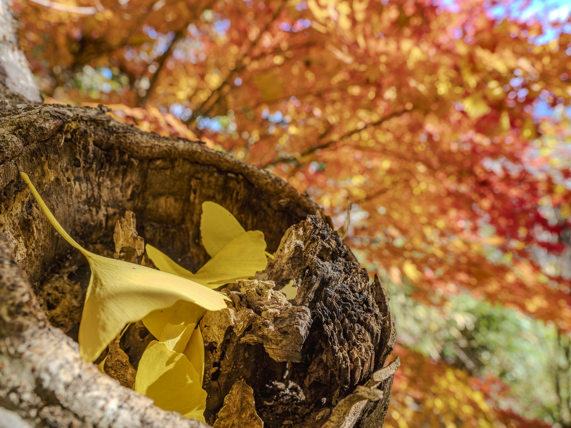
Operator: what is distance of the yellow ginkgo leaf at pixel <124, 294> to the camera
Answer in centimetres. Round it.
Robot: 13 centimetres from the camera.
